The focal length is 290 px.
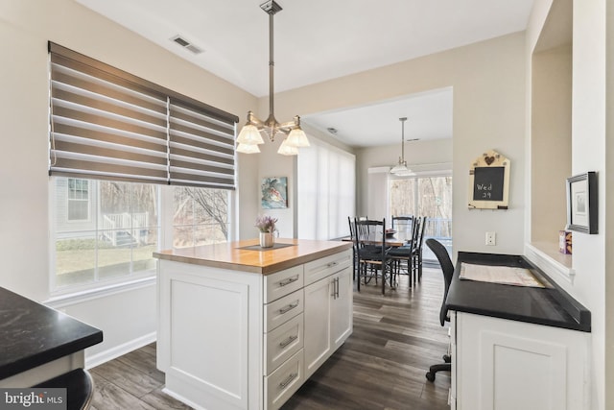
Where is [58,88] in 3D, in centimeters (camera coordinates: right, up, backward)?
(-180, 84, -210)

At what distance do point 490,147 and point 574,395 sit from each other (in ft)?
6.41

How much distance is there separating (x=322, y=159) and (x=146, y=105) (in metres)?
3.31

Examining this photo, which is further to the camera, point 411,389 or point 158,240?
point 158,240

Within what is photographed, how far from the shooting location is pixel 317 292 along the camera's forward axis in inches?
83.2

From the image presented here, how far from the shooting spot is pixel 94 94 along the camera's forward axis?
228 centimetres

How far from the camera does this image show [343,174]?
6.36m

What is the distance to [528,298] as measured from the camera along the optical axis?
1.40 metres

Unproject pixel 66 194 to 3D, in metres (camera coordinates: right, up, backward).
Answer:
(-1.85, 0.08, -2.24)

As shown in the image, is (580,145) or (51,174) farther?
(51,174)

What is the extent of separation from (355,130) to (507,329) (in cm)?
467

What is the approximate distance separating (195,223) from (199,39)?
5.93ft

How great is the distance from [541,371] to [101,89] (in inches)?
127

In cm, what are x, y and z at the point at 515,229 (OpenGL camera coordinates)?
(172, -20, -240)

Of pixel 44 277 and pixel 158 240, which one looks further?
pixel 158 240

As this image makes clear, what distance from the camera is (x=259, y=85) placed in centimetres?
363

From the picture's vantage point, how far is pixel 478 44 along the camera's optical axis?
2.60 meters

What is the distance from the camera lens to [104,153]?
2328 mm

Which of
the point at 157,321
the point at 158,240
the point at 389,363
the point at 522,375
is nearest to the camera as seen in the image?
the point at 522,375

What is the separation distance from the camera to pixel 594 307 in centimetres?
105

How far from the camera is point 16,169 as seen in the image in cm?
191

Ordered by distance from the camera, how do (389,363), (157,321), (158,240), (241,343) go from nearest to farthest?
(241,343) → (157,321) → (389,363) → (158,240)

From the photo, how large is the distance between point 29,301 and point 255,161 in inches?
121
